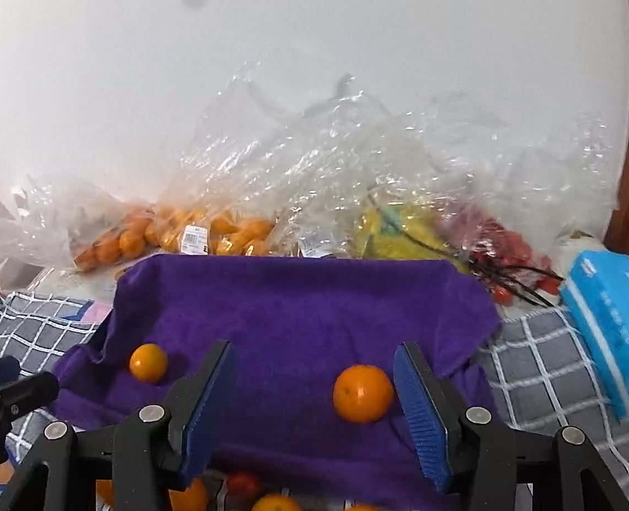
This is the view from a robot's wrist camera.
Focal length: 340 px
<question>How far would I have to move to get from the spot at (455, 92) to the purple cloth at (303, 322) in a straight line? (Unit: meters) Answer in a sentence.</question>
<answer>The real-world distance between the spot at (455, 92) and the purple cloth at (303, 322) is approximately 0.332 m.</answer>
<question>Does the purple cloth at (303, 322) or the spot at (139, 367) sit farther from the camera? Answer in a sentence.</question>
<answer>For the purple cloth at (303, 322) versus the spot at (139, 367), the deeper object is the purple cloth at (303, 322).</answer>
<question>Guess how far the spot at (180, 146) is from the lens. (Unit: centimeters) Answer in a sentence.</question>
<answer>From where the picture was taken, the spot at (180, 146) is about 44.9 cm away.</answer>
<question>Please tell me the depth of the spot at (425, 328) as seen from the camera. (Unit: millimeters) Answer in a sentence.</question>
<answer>The estimated depth of the spot at (425, 328) from the camera is 290 mm.</answer>
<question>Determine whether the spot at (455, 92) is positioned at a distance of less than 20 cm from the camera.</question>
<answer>no</answer>
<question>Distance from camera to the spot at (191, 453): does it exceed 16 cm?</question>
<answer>no</answer>
